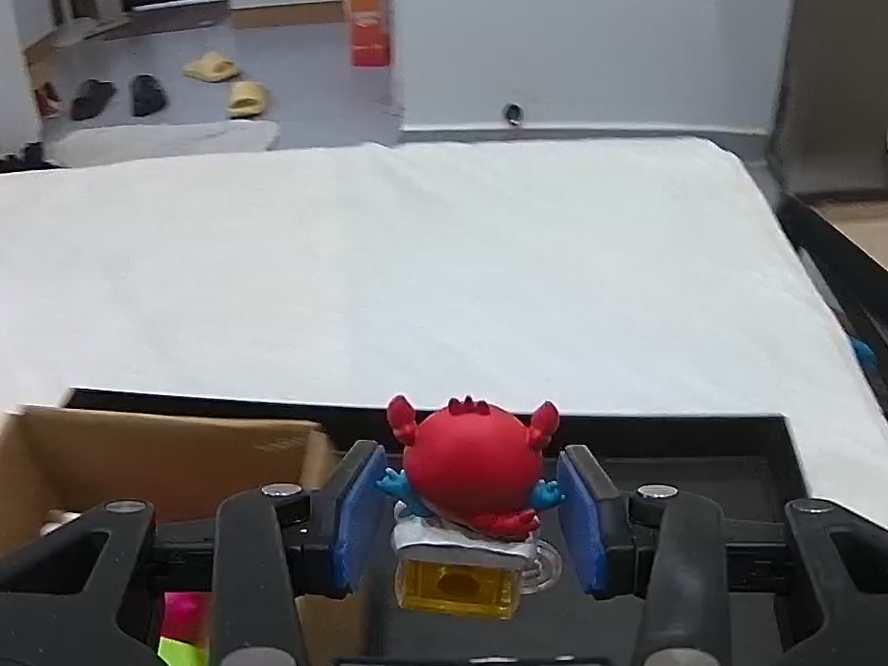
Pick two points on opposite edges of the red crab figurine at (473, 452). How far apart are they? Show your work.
Actual size: about 2.2 cm
Opposite edges: (469, 528), (477, 400)
Size in the image = sqrt((477 - 469)^2 + (528 - 400)^2) = 128 px
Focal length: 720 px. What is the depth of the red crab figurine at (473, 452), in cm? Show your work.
Depth = focal length * actual size / size in the image = 720 * 2.2 / 128 = 12.4 cm
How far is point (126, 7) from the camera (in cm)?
282.6
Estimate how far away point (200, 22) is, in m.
2.575
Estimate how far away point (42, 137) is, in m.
1.742
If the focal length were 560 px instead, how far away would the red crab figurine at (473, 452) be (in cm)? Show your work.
Depth = focal length * actual size / size in the image = 560 * 2.2 / 128 = 9.6 cm
